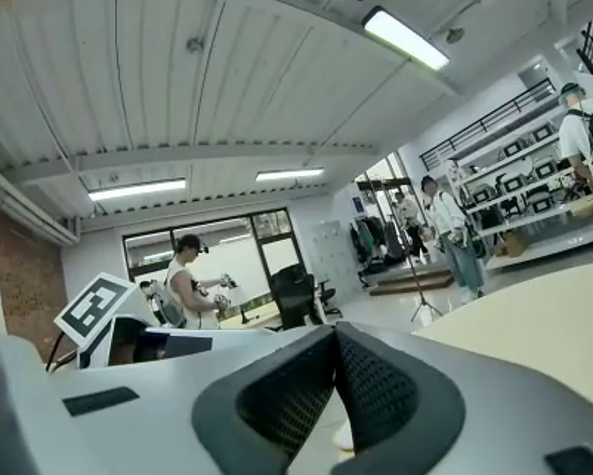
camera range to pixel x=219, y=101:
6.4 feet
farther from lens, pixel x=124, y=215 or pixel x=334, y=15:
pixel x=124, y=215
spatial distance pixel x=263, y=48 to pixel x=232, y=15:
1.3 feet
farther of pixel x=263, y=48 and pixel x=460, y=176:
pixel x=460, y=176
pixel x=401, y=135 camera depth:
11.4 feet
